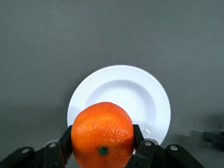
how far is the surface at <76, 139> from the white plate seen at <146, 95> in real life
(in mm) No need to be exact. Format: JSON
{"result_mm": 206}
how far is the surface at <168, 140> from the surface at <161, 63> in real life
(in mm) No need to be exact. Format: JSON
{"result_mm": 191}
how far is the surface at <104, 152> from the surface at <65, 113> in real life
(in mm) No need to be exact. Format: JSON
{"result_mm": 214}
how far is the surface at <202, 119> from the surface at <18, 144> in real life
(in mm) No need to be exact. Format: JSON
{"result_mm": 442}
